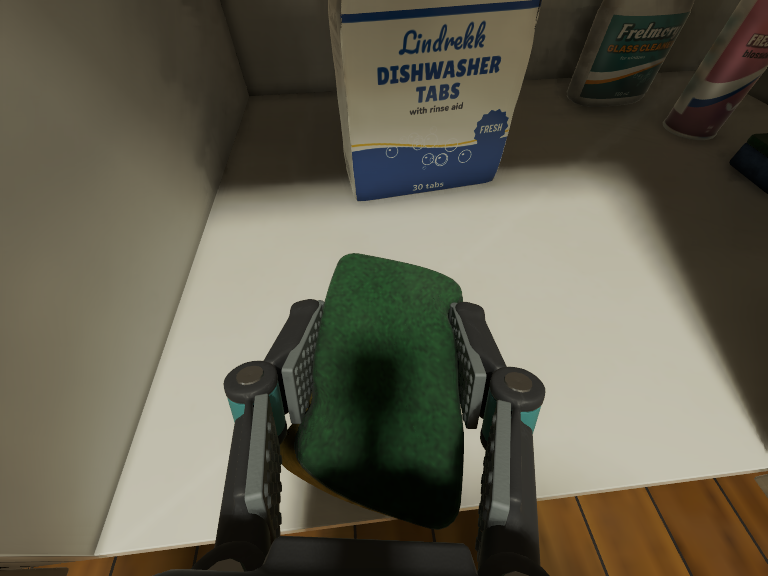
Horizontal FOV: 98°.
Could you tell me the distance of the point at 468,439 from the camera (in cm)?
19.4

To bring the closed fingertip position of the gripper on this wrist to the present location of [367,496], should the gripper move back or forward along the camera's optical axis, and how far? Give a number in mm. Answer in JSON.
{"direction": "back", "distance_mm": 34}

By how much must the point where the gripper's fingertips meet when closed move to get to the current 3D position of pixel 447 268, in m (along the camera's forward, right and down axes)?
(0.142, 0.052, -0.038)

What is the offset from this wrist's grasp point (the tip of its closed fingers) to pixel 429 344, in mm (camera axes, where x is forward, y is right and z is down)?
(-8, 16, -1)

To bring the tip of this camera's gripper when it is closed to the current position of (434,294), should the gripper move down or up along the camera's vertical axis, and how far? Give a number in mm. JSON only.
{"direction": "up", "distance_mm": 19}

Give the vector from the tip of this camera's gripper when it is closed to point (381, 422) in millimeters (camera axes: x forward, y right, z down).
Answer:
(-22, -2, 23)

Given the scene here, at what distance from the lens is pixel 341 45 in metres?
0.230

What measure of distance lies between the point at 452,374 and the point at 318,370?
1.88 inches

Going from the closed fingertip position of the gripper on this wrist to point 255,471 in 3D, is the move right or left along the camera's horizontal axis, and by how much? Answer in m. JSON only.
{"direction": "left", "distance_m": 0.029}

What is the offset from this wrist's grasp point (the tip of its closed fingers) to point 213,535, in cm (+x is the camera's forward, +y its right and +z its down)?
(3.3, -8.6, 10.2)

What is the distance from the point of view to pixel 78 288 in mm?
169

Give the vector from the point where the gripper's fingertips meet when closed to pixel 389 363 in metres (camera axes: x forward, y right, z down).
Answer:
(-0.010, 0.001, 0.006)

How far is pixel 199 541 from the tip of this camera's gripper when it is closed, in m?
0.143

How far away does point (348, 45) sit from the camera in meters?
0.231

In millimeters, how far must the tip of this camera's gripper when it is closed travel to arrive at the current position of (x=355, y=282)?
30

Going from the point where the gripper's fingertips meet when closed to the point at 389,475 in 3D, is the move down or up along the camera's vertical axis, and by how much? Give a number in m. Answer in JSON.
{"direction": "down", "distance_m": 0.036}

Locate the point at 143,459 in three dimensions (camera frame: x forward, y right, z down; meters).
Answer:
(0.190, -0.136, 0.097)

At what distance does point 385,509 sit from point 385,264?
94 mm

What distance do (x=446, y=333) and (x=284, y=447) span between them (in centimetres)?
7.1

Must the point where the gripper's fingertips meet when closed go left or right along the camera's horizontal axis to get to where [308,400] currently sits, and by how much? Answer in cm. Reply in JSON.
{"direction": "left", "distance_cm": 2.8}
